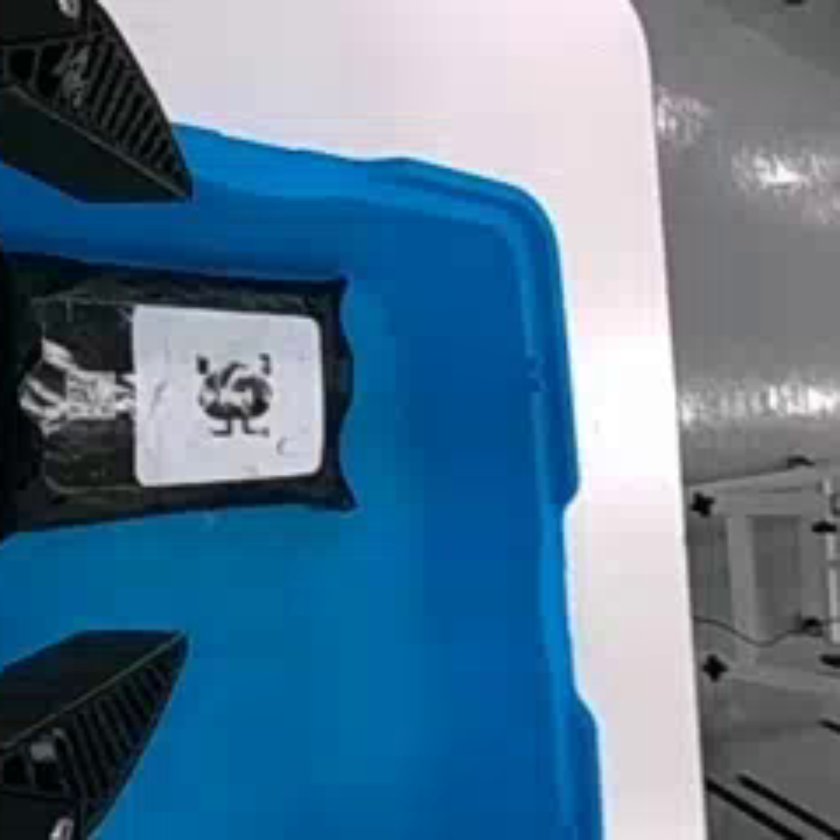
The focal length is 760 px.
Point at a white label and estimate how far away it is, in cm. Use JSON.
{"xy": [232, 393], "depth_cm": 25.6}
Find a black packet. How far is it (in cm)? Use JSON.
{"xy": [148, 393], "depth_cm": 23.6}
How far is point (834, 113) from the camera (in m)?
2.55
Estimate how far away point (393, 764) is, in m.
0.32
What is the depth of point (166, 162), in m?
0.16
